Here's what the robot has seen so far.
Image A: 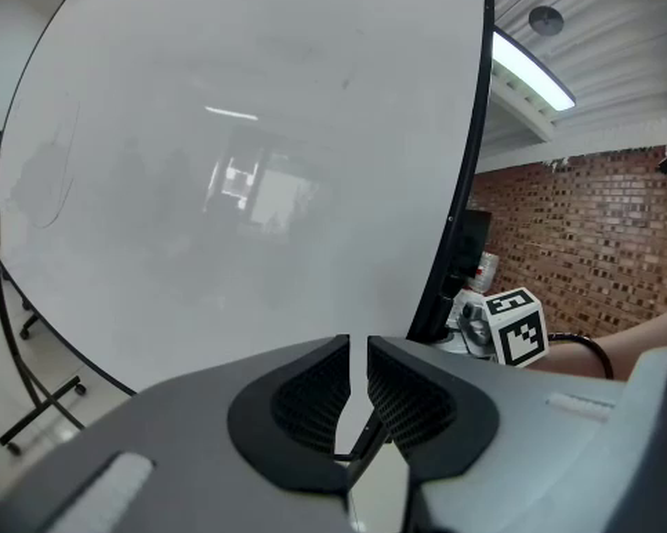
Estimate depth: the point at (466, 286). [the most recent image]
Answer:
About 192.5 cm.
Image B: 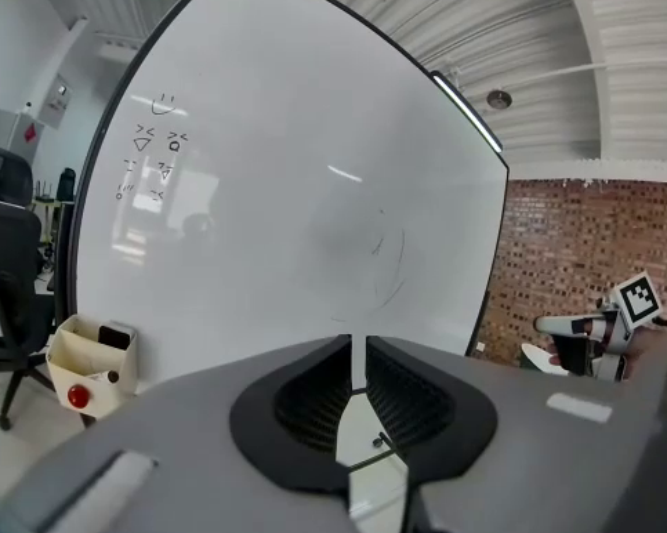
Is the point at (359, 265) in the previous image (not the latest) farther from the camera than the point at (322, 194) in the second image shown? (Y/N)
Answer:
N.
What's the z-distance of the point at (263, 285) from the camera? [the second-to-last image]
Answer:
About 25.2 cm.
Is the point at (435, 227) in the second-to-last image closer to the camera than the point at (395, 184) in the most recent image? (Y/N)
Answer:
Y.
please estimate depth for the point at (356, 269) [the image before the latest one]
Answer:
About 23.7 cm.
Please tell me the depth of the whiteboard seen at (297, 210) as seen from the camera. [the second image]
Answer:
About 34.0 cm.
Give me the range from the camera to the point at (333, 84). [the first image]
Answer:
About 19.5 cm.
